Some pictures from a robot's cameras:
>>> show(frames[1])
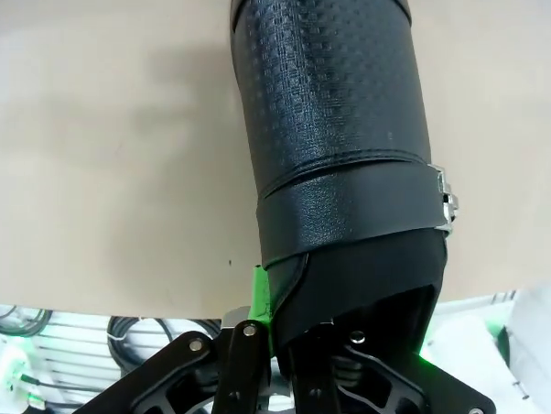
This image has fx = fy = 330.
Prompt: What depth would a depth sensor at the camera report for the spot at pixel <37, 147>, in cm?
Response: 18.1 cm

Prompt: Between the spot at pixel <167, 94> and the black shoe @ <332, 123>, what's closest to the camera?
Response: the black shoe @ <332, 123>

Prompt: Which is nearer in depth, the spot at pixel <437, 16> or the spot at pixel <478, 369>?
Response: the spot at pixel <437, 16>

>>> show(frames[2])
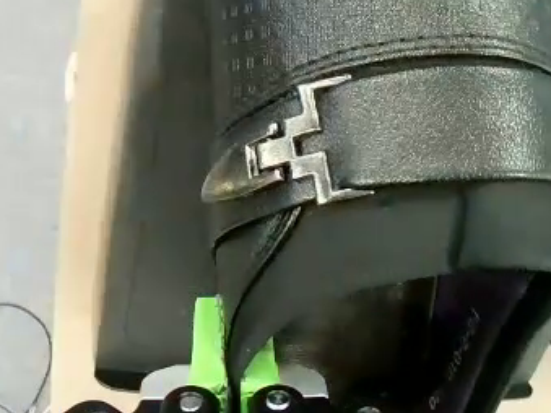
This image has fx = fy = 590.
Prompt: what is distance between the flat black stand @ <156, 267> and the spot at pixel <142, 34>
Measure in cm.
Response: 8.1 cm

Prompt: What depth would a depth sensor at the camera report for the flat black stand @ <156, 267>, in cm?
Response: 20.3 cm

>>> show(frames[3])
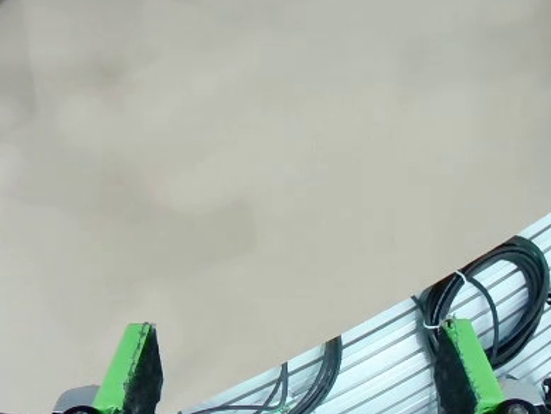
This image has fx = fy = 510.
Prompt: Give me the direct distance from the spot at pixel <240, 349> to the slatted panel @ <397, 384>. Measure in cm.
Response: 30.3 cm

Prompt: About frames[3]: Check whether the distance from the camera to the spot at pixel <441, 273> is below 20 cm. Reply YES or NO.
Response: NO

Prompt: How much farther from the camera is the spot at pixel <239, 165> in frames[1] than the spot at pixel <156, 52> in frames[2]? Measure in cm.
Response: 2.8 cm

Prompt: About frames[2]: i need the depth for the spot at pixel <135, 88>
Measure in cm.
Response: 17.9 cm

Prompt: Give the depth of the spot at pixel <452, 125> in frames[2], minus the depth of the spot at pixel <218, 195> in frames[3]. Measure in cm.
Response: -21.9 cm

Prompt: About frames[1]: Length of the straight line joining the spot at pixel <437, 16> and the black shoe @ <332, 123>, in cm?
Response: 15.8 cm

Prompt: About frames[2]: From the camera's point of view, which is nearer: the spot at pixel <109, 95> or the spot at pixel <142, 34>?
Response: the spot at pixel <142, 34>

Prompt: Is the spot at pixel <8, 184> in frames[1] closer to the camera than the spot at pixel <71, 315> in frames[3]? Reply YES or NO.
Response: YES

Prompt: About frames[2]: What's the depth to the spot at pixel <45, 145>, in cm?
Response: 104.3 cm

